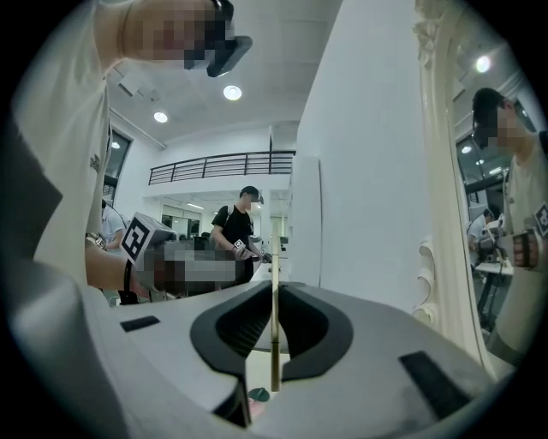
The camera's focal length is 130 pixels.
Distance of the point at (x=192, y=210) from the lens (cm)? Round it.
535 cm

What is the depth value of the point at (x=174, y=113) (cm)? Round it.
307 cm

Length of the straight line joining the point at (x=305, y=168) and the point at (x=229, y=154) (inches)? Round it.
143 in

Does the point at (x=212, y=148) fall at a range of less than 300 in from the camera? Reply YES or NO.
YES

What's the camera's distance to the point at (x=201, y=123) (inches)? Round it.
144 in

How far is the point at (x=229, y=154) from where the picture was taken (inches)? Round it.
152 in

